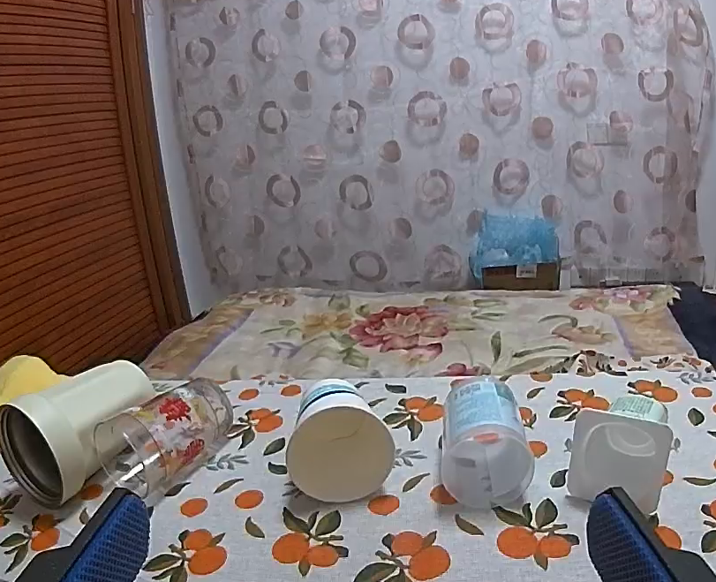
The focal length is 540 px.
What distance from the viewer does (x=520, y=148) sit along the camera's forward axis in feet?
6.841

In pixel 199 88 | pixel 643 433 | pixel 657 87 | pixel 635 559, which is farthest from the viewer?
pixel 199 88

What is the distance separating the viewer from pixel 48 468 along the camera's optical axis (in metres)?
0.394

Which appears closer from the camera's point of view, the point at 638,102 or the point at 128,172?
the point at 128,172

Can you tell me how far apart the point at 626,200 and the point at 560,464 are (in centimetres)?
195.9

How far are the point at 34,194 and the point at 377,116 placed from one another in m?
1.465

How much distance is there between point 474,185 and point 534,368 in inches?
49.37

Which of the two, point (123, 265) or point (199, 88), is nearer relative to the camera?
point (123, 265)

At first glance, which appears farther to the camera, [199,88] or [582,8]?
[199,88]

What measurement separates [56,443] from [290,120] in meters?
2.099

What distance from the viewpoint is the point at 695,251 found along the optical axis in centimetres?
195.3

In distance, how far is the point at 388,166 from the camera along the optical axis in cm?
223.3

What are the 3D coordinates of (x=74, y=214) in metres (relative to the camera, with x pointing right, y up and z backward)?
(-0.686, 0.199, -1.188)

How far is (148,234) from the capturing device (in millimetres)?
1498

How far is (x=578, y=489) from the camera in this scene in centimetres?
31.1

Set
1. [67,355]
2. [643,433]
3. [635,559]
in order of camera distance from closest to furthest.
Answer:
[635,559] → [643,433] → [67,355]

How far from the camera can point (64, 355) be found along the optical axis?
3.680 feet

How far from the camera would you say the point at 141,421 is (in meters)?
0.366

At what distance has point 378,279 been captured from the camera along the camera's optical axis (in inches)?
93.68

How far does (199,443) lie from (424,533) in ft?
0.634

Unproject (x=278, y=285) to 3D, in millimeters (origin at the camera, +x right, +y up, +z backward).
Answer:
(-365, 26, -2490)

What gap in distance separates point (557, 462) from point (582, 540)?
81 millimetres

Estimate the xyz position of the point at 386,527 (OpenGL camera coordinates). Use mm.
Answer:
(17, -147, -316)
